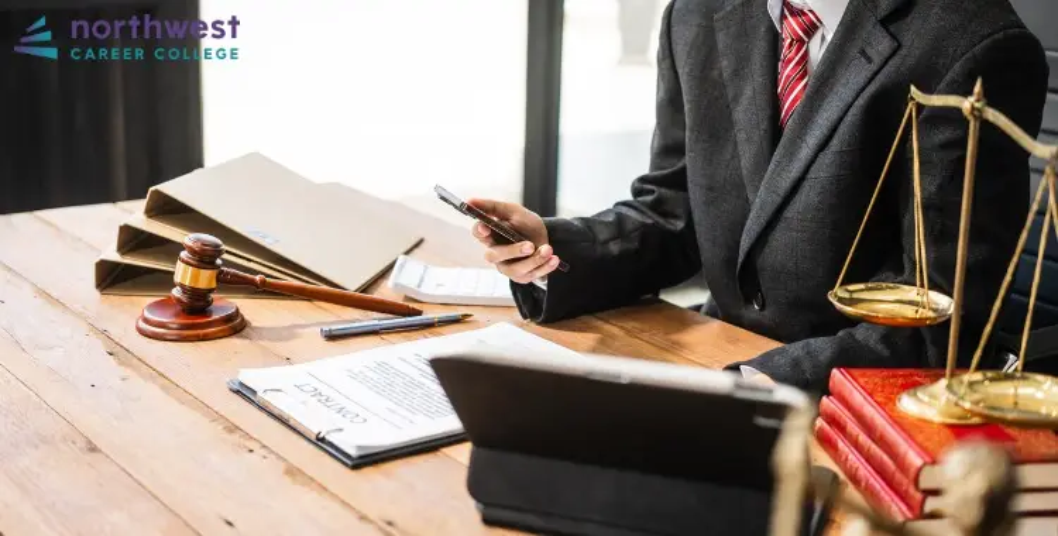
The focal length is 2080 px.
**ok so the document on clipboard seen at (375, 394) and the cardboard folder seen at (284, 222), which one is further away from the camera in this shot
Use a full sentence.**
Of the document on clipboard seen at (375, 394) and the cardboard folder seen at (284, 222), the more distant from the viewpoint is the cardboard folder.

